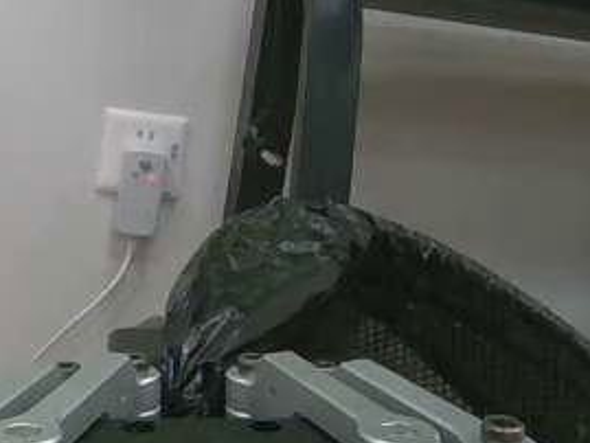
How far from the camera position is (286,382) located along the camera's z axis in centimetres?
18.6

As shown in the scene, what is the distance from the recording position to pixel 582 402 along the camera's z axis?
310 millimetres

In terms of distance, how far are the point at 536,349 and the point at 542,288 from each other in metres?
0.751

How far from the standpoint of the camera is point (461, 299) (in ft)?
1.003

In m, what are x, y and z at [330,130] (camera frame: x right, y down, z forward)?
(0.024, -0.066, 0.632)

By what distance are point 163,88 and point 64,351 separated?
292mm

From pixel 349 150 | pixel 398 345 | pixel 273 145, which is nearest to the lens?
pixel 398 345

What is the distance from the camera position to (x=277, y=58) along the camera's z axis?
74.0 centimetres

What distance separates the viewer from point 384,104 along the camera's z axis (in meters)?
0.933

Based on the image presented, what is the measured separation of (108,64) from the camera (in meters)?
0.843

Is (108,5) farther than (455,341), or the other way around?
(108,5)

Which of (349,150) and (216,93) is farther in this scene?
(216,93)

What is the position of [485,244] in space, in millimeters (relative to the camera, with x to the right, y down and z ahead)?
(204, 23, 1002)

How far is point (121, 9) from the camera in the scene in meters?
0.834

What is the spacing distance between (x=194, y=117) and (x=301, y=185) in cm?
28.6

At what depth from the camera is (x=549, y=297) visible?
1039mm

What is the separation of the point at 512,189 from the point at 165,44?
1.356ft

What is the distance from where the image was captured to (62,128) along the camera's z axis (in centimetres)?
84.3

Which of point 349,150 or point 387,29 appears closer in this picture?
point 349,150

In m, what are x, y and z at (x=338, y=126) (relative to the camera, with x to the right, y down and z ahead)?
(0.030, -0.069, 0.633)

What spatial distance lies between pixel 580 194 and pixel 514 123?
11.5cm

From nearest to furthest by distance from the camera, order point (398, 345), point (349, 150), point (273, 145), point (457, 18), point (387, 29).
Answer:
point (398, 345), point (349, 150), point (273, 145), point (457, 18), point (387, 29)

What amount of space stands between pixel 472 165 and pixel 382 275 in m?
0.702
